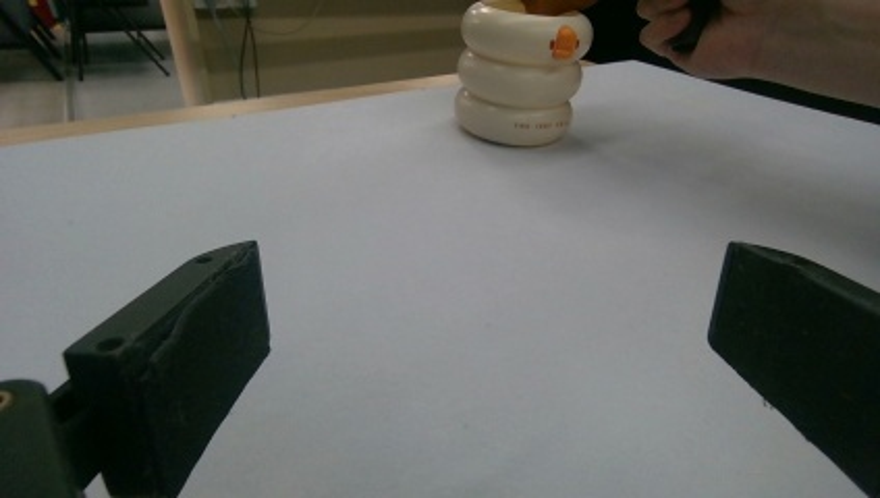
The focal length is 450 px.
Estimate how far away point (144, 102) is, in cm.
229.2
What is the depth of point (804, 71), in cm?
27.7
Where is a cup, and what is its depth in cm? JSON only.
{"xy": [519, 71], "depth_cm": 34.2}
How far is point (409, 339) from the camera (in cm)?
19.7
